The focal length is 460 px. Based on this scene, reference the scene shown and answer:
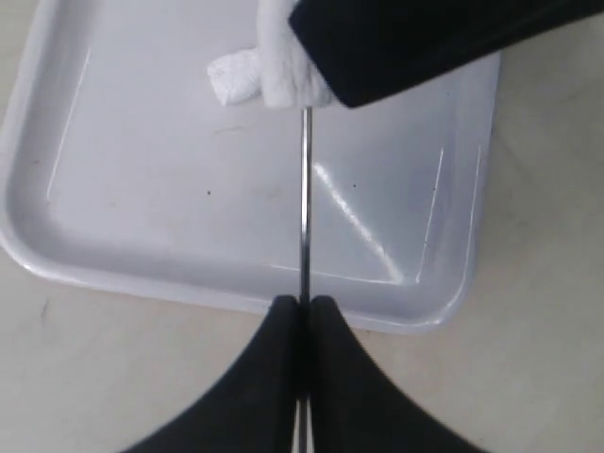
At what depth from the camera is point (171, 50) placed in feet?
0.635

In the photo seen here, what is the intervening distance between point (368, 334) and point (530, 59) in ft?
0.545

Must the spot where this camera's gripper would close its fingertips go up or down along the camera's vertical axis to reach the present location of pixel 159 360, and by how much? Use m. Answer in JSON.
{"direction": "down", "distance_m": 0.028}

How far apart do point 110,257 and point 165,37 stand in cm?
9.2

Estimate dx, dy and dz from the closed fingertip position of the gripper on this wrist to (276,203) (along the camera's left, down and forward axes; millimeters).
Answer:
(12, -33, 79)

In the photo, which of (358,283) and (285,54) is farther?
(358,283)

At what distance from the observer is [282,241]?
0.648ft

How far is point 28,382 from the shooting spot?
0.560ft

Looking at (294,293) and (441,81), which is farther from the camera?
(441,81)

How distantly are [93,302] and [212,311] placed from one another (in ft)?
0.147

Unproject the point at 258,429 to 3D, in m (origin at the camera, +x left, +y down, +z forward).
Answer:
(0.006, 0.030, 0.063)

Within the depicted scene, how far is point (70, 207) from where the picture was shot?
7.01 inches

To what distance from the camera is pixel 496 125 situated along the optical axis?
23.5 cm

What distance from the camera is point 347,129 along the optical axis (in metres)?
0.212

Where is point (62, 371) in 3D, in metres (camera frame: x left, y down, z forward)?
(0.088, 0.061, 0.174)

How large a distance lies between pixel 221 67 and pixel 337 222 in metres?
0.083

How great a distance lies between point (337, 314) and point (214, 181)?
0.104 meters

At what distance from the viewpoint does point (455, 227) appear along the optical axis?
8.63 inches

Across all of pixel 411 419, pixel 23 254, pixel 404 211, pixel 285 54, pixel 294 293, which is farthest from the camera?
pixel 404 211

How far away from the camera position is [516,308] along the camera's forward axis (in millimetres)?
226

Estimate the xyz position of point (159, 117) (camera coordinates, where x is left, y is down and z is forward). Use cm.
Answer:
(5.7, -3.6, 19.0)

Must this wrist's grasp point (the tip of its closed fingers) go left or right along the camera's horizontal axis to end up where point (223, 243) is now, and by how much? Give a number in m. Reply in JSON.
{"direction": "left", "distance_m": 0.033}

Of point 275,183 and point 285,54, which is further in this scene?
point 275,183

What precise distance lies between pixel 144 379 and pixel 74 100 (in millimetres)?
112

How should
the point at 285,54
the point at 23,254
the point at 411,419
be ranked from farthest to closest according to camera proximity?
the point at 23,254, the point at 285,54, the point at 411,419

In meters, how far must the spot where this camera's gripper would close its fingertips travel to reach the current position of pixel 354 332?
0.090

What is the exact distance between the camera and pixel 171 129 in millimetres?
190
